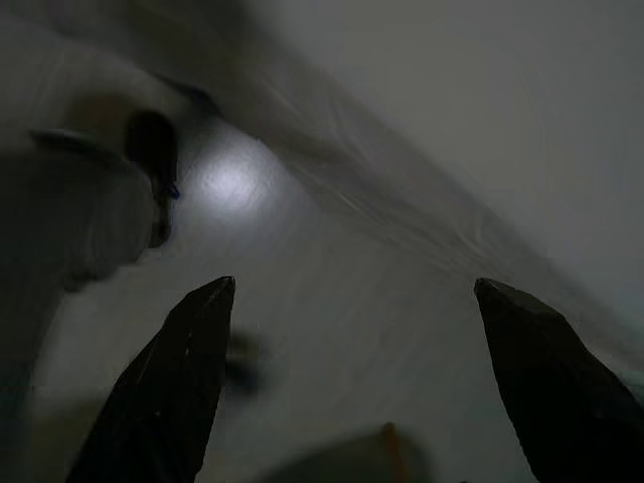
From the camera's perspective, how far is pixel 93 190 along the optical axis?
22.7 cm

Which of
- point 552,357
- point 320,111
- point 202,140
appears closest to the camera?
point 552,357

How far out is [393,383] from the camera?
894 millimetres

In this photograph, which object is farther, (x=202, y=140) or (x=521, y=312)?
(x=202, y=140)

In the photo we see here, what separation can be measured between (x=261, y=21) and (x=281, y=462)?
906 mm

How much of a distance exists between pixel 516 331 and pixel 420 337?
82.1 centimetres

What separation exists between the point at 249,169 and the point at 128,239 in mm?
372

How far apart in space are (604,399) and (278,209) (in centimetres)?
60.0

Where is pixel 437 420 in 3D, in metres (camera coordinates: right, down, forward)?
(0.261, 0.414, 0.919)

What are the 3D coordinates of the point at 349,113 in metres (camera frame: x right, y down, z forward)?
(0.014, -0.063, 0.208)

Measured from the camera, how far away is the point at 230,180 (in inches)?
24.16

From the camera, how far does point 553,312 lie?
0.087 m

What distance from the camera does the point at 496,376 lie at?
0.320ft

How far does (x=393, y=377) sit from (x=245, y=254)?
459 mm

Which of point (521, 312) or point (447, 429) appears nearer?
point (521, 312)

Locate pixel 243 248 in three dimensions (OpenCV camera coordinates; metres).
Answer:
(-0.127, 0.018, 0.657)

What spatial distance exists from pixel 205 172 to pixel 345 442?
66.1cm

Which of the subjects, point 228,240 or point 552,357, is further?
point 228,240

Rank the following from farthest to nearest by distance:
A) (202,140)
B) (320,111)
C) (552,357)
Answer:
(202,140), (320,111), (552,357)

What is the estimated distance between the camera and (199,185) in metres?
0.604

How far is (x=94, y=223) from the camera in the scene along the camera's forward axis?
0.226 meters

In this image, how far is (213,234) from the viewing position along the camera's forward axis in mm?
629

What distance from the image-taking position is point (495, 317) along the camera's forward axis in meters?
0.099
